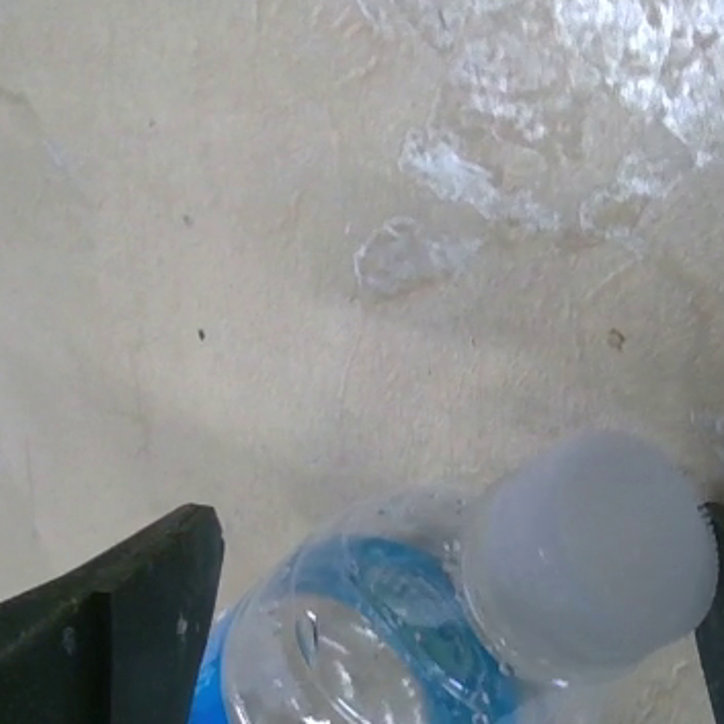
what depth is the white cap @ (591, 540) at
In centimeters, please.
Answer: 12 cm
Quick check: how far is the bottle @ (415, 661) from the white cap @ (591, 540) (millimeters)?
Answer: 40 mm
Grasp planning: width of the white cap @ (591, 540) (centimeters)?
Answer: 4 cm
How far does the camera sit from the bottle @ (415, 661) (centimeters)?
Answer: 15 cm
